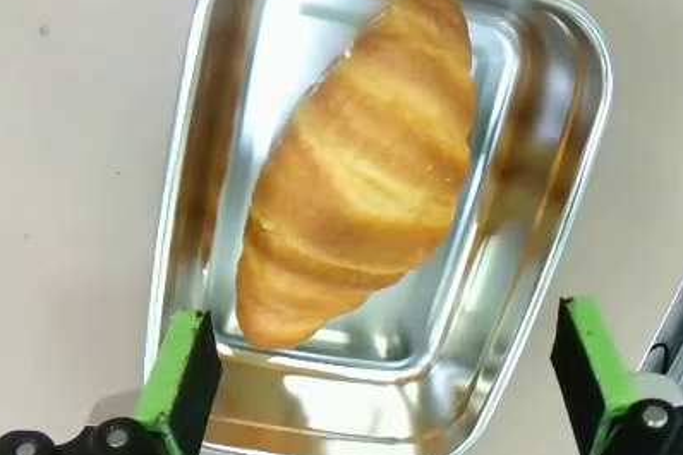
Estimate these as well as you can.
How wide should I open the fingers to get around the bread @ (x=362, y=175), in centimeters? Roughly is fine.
~6 cm
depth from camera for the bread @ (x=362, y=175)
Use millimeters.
~187 mm
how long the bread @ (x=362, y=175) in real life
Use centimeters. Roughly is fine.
~13 cm
